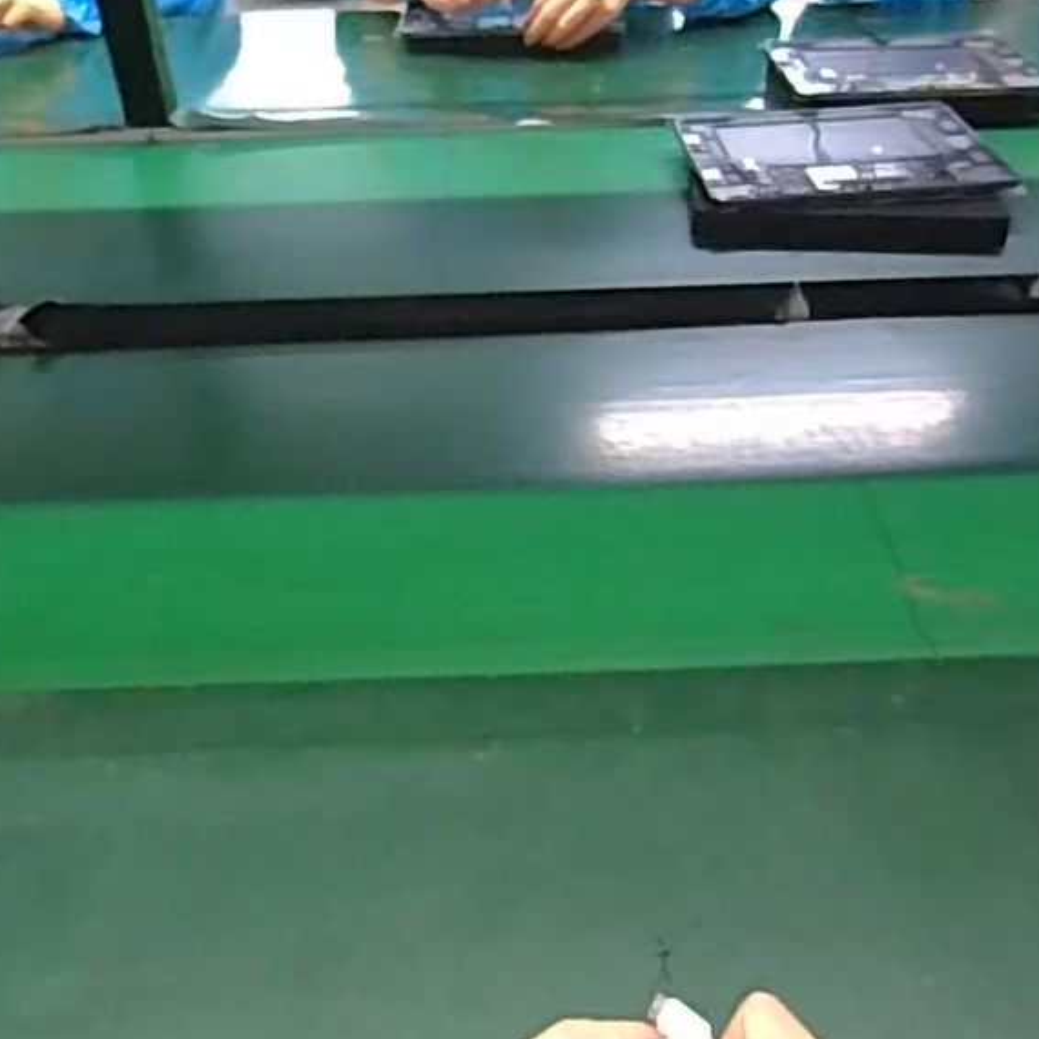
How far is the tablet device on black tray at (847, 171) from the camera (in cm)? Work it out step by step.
Edges: (686, 178), (1018, 178)
Real size ≈ 28.3 cm
Size in the image = 1018 − 686 = 332 px
Focal length ≈ 1090 px
Depth = focal length × real size ÷ size in the image = 1090 × 28.3 ÷ 332 = 92.9 cm
